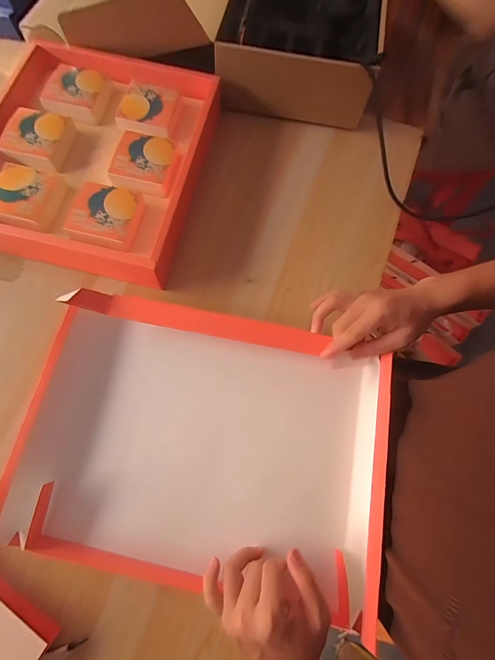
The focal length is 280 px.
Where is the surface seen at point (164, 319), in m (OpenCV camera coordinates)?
(-0.115, -0.008, 0.374)

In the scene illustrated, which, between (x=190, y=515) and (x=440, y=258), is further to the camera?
(x=440, y=258)

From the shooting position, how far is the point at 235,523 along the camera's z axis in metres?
0.385

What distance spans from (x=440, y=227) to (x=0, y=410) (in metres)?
1.252

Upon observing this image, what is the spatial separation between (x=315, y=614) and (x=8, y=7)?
6.862ft

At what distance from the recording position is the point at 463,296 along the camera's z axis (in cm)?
36.9

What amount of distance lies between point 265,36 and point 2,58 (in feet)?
4.850

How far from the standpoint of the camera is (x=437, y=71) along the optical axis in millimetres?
776

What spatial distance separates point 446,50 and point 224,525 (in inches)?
42.95

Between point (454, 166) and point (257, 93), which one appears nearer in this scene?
point (257, 93)

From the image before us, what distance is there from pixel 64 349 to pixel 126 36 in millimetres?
492

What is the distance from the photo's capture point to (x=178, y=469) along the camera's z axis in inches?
16.17

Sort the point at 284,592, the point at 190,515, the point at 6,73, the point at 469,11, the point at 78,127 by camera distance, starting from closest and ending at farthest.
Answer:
1. the point at 284,592
2. the point at 190,515
3. the point at 78,127
4. the point at 469,11
5. the point at 6,73

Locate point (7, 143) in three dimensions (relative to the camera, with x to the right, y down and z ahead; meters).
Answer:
(-0.364, -0.273, 0.430)

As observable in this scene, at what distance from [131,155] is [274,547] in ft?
2.017

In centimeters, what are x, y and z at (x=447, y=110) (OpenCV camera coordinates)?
(51.2, -55.6, 85.3)

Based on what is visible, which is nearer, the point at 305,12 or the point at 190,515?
the point at 190,515

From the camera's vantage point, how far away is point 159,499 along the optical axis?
364 millimetres

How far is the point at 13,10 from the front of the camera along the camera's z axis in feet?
3.992

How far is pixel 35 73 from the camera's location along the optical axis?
50.2cm

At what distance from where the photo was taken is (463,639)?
18.1cm

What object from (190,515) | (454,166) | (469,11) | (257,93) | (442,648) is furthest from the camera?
(454,166)

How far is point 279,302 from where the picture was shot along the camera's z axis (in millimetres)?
434
